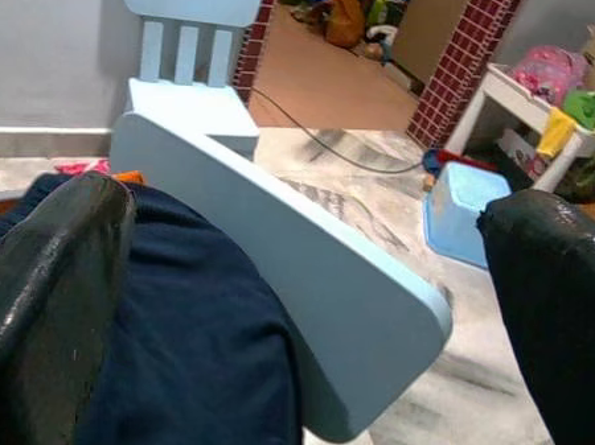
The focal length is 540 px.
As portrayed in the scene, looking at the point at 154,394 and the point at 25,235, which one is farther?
the point at 154,394

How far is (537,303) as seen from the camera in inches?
3.42

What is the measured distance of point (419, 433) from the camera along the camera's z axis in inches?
44.25

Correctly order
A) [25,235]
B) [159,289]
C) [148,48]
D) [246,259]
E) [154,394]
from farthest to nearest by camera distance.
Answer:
[148,48], [246,259], [159,289], [154,394], [25,235]

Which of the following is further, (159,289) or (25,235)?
(159,289)

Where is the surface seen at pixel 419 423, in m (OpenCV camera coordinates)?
(0.250, 0.413, 1.143)

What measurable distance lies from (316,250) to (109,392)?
0.22 meters

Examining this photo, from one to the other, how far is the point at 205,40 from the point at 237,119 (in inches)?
9.92

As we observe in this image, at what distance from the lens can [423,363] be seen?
44.4 centimetres

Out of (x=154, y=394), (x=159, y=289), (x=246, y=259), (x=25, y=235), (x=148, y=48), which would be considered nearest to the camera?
(x=25, y=235)

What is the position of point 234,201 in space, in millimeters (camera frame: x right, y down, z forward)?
(-59, -20, 492)

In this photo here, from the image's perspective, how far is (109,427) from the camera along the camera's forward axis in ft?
0.95

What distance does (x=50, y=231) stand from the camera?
0.230 ft

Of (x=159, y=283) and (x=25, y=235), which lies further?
(x=159, y=283)

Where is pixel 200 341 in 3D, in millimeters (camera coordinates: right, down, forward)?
(-70, 85, 385)

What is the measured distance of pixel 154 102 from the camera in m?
1.26

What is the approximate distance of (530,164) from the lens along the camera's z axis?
1952 millimetres

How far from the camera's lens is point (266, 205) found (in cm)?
47.9

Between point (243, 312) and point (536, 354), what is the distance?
13.64 inches

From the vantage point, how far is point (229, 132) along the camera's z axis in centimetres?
124.3

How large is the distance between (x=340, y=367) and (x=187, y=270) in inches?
6.45

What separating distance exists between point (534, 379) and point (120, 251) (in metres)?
0.07

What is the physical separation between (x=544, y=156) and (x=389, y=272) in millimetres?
1636
